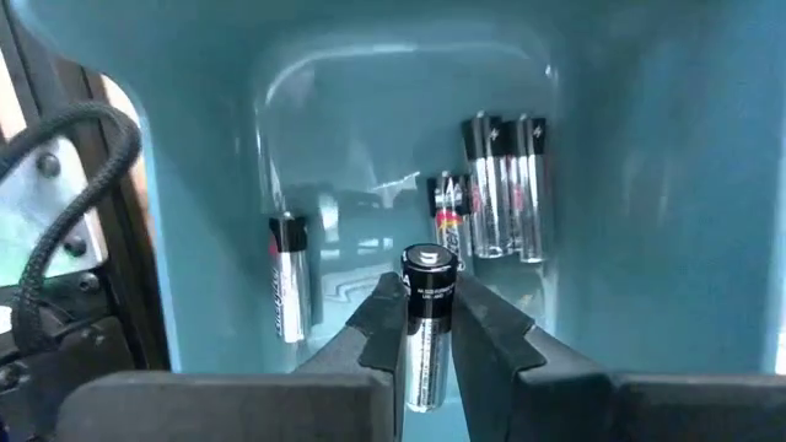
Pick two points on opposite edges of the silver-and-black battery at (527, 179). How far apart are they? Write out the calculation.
Actual size ≈ 5.4 cm
Opposite edges: (524, 115), (531, 263)
Apparent size = √((531 - 524)² + (263 - 115)²) = 148 px
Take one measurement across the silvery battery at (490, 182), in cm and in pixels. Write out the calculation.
Actual size ≈ 5.3 cm
Opposite edges: (484, 113), (497, 257)
Apparent size = √((497 - 484)² + (257 - 113)²) = 145 px
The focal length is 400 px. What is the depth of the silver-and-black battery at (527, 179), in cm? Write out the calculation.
Distance = focal length × actual size / apparent size = 400 × 5.4 / 148 = 14.6 cm
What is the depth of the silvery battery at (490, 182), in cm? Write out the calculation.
Distance = focal length × actual size / apparent size = 400 × 5.3 / 145 = 14.6 cm
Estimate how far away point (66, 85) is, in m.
0.154
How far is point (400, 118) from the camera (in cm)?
15.3
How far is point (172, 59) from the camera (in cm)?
12.2
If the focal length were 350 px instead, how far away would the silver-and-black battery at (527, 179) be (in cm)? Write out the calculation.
Distance = focal length × actual size / apparent size = 350 × 5.4 / 148 = 12.8 cm
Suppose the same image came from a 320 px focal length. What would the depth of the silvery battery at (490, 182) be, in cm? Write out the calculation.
Distance = focal length × actual size / apparent size = 320 × 5.3 / 145 = 11.7 cm
